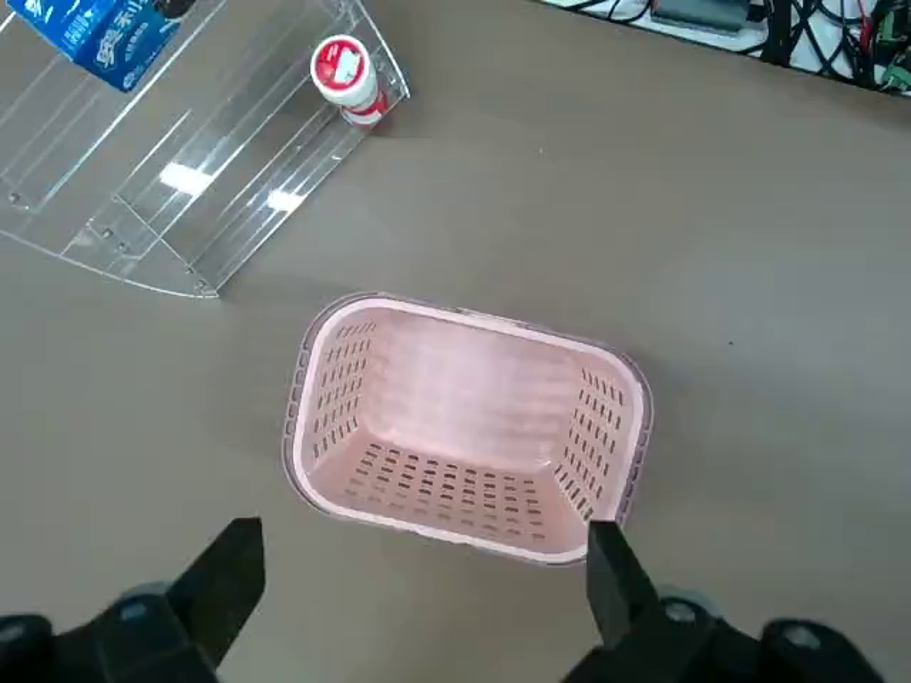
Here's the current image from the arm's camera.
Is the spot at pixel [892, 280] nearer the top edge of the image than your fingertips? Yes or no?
yes
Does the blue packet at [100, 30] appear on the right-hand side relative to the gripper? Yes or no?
no
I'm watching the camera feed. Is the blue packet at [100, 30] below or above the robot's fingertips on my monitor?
above
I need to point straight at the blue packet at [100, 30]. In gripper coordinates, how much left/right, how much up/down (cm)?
left by 22.9 centimeters, up by 23.2 centimeters
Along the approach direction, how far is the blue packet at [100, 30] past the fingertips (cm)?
22.9 centimeters
